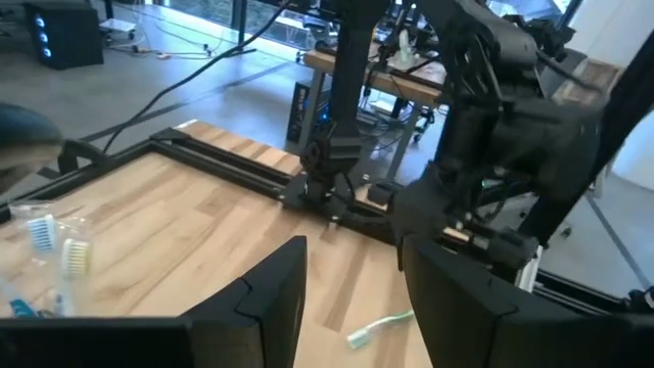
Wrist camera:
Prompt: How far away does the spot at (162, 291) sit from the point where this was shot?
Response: 42.8 centimeters

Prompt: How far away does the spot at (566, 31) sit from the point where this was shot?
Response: 174.7 centimeters

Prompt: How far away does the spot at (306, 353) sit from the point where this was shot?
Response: 40.2 centimeters

